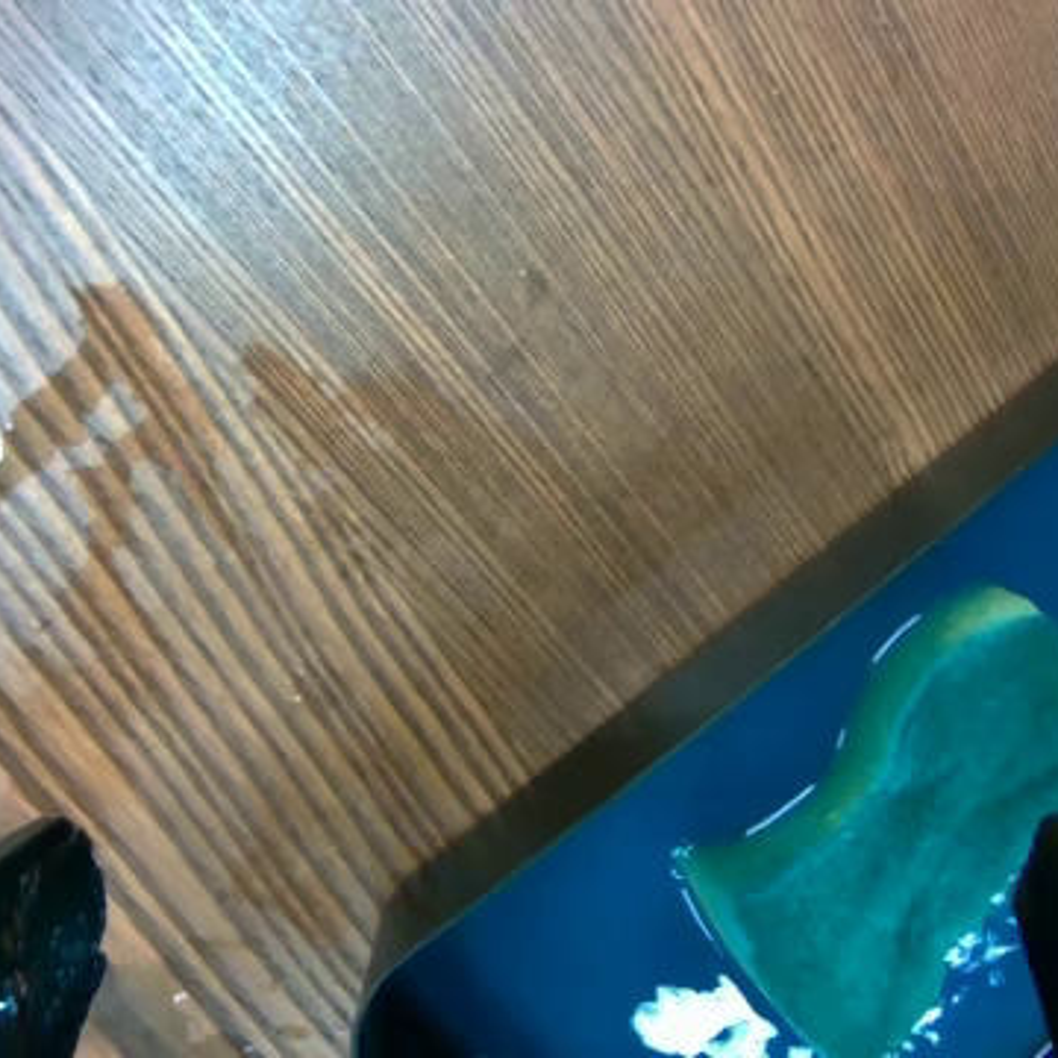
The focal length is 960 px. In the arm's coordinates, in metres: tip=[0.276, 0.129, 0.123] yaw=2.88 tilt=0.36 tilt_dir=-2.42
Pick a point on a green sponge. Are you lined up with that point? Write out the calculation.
Green sponge: pixel (847, 891)
Where the gripper would land: (437, 582)
Gap right in the image ≈ 0.097 m
Gap up in the image ≈ -0.076 m
Image right, in the arm's axes = (cos(yaw), sin(yaw)) = (cos(2.88), sin(2.88)) = (-0.966, 0.259)
Image up, in the arm's axes = (-sin(yaw), cos(yaw)) = (-0.259, -0.966)
Move = gap right × image right + gap up × image up = 0.097 × (-0.966, 0.259) + (-0.076) × (-0.259, -0.966) = (-0.074, 0.099) m
Target = tip + move = (0.276, 0.129) + (-0.074, 0.099) = (0.202, 0.228) m
Length of the move = √((-0.074)² + 0.099²) = 0.124 m
Lined up (within 0.02 m)? 0.124 ≥ 0.02, so no
